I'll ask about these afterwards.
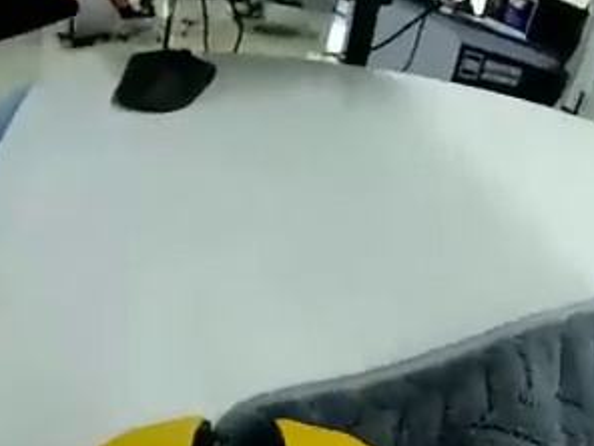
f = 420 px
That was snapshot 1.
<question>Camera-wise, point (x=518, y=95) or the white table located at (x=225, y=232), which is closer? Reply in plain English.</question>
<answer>The white table located at (x=225, y=232) is the nearer one.</answer>
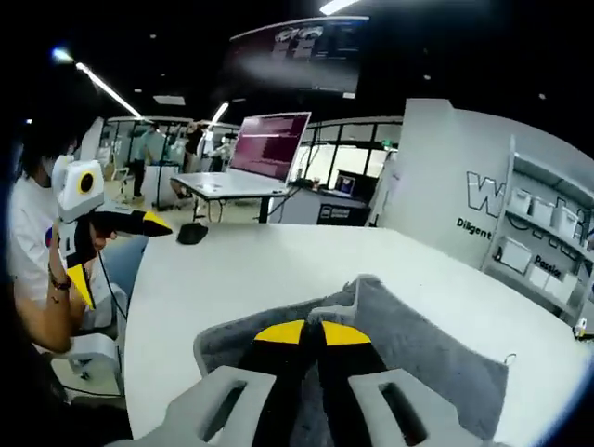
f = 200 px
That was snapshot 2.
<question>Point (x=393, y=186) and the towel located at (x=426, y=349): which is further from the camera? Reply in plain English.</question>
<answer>Point (x=393, y=186), I'd say.</answer>
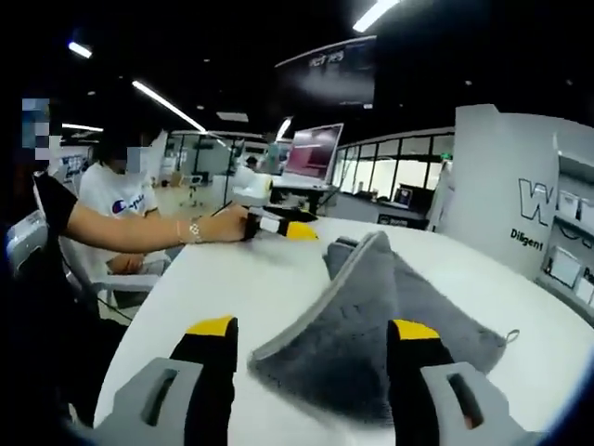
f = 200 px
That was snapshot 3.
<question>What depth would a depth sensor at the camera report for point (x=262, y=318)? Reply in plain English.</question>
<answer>The camera is 19.8 cm from point (x=262, y=318).</answer>
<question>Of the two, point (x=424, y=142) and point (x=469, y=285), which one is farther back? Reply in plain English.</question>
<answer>Point (x=424, y=142) is the farther one.</answer>
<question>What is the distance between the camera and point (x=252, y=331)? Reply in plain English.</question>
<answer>Somewhere near 17.6 cm.</answer>
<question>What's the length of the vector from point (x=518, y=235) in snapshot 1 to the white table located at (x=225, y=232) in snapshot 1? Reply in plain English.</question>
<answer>It comes to 19.2 cm.</answer>
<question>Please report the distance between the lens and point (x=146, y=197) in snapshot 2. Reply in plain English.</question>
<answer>About 263.6 cm.</answer>
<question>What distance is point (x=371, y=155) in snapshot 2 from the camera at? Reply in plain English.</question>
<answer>It's about 374.1 cm away.</answer>
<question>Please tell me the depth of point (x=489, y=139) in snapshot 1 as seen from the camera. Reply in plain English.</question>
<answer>About 39.8 cm.</answer>
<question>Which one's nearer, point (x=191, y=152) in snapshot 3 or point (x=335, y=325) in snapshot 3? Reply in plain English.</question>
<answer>Point (x=335, y=325) in snapshot 3 is nearer the lens.</answer>
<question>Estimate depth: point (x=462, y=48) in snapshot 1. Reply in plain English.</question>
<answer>About 190.6 cm from the camera.</answer>
